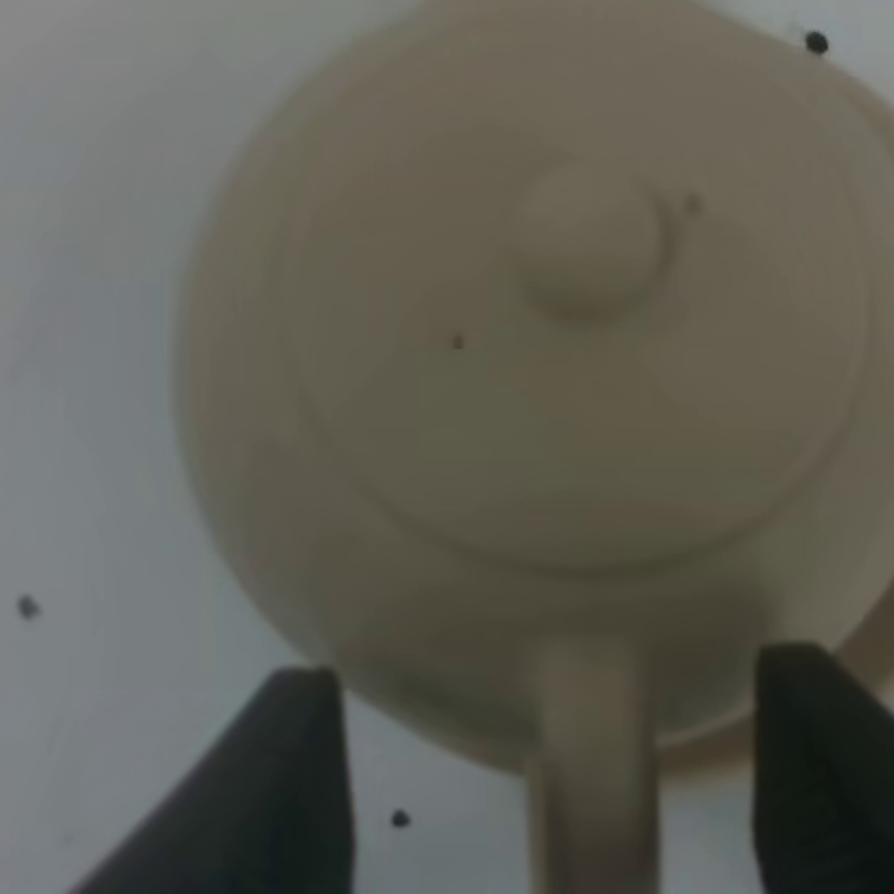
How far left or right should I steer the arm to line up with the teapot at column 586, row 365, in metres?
Roughly 0.011 metres right for the teapot at column 586, row 365.

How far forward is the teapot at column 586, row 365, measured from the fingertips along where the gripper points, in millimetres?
Something like 52 millimetres.

